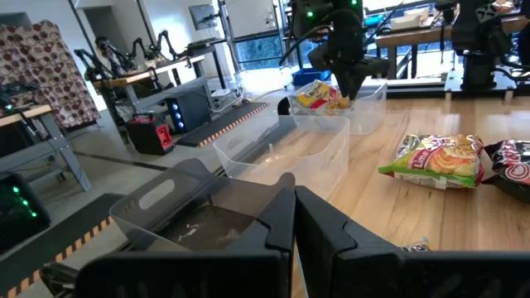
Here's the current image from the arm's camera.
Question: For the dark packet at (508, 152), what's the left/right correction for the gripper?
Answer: About 27.3 cm right.

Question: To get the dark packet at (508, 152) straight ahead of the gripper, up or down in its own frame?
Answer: It's down.

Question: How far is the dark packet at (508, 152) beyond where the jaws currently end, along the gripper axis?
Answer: I'd say 19.6 cm.

